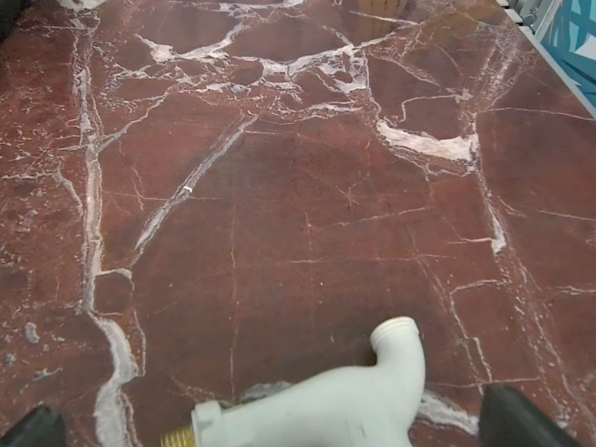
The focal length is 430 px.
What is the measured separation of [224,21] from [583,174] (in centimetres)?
27.4

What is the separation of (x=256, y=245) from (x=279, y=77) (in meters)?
0.135

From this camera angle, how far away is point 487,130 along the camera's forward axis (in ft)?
0.967

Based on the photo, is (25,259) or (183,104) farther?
(183,104)

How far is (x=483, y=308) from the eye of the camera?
221 millimetres

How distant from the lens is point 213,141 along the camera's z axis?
262mm

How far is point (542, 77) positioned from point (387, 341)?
0.849 feet

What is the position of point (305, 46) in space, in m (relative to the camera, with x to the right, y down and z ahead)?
(0.005, -0.130, 0.329)

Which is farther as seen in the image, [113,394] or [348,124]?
[348,124]

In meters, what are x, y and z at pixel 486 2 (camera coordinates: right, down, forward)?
(0.174, -0.192, 0.394)

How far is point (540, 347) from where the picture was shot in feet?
0.702

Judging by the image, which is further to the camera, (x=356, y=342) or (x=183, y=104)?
(x=183, y=104)

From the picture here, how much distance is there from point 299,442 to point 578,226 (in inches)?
7.66

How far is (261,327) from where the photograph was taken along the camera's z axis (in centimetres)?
20.3

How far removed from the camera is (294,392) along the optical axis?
171mm

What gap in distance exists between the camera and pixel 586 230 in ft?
0.836

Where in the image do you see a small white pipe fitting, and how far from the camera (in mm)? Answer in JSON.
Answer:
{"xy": [305, 438], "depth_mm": 163}

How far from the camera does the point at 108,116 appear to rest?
0.870 feet
